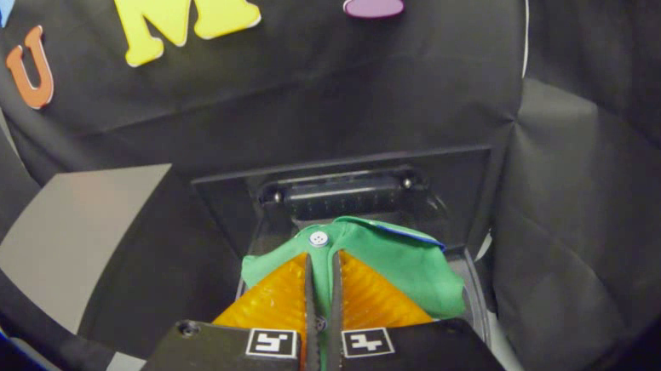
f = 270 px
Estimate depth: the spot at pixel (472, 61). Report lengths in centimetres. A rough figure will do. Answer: The spot at pixel (472, 61) sits about 52 cm away.
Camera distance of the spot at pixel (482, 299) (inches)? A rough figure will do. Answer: The spot at pixel (482, 299) sits about 13 in away.
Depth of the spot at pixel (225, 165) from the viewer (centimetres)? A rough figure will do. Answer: It's 74 cm away.
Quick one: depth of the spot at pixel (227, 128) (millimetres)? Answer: The depth is 656 mm.
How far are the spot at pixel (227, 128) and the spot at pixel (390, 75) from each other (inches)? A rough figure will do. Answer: Somewhere around 17 in.
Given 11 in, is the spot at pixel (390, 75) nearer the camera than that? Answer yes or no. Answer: no
